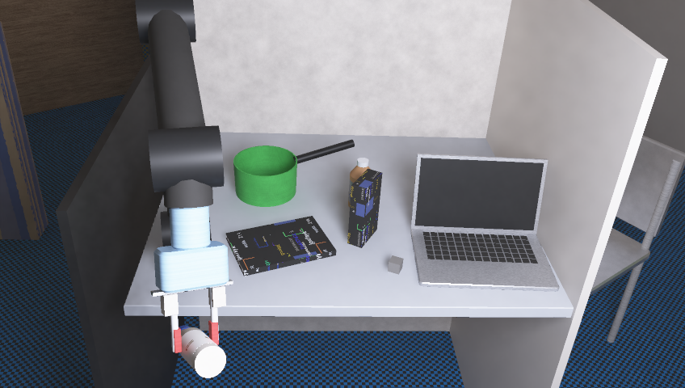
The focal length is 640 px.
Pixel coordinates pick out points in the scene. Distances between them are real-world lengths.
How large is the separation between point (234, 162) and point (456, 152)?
71.8 centimetres

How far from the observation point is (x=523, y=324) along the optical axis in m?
1.728

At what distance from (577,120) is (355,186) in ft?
1.692

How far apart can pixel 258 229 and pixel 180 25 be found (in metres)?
0.598

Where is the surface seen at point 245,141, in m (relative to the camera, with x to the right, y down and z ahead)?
(-0.305, -0.166, 2.010)

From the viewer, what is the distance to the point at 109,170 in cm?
147.8

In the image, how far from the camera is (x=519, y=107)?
1.796 meters

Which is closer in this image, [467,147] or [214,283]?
[214,283]

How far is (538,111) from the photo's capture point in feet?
5.409

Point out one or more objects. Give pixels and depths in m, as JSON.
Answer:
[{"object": "box", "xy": [364, 208], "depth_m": 1.503}, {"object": "book", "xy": [279, 245], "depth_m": 1.533}, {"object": "pot", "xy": [272, 165], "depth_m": 1.816}, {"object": "cube", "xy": [395, 264], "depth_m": 1.476}]

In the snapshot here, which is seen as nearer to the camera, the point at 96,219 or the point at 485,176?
the point at 96,219

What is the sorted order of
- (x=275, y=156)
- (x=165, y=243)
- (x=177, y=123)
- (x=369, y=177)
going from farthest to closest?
(x=275, y=156) > (x=369, y=177) > (x=165, y=243) > (x=177, y=123)

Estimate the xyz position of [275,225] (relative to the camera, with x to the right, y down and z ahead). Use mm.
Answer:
(-168, 80, 1600)

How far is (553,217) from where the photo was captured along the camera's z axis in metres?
1.538

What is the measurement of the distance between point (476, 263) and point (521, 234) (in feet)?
0.622

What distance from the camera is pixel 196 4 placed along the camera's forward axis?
6.025ft

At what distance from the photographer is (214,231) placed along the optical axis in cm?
159.3

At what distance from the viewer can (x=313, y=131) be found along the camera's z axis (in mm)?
2068
